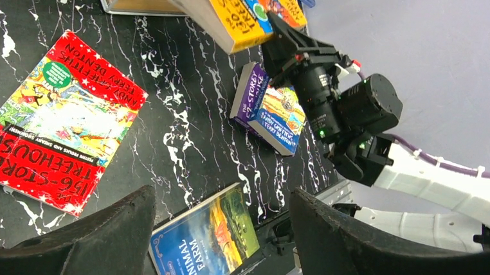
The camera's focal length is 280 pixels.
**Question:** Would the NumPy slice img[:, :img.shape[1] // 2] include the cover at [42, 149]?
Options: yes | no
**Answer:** yes

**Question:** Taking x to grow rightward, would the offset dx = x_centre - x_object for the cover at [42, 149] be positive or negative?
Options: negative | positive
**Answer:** positive

